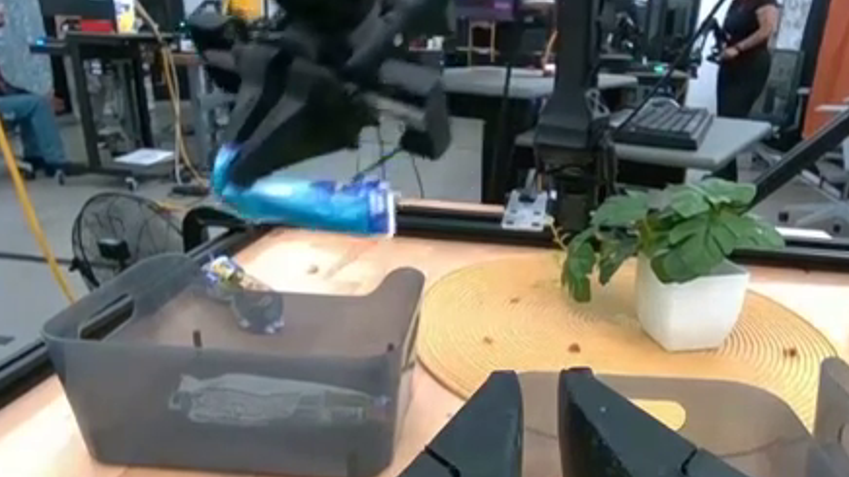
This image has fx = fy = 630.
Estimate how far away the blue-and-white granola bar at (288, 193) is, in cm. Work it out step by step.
True size ≈ 10.5 cm
Edges: (210, 175), (394, 219)
Size in pixels = √((394 − 210)² + (219 − 175)²) = 189 px
Depth = focal length × true size / size in pixels = 630 × 10.5 / 189 = 35.0 cm
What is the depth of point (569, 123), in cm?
67.6
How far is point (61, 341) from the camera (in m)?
0.324
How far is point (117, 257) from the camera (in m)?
1.937
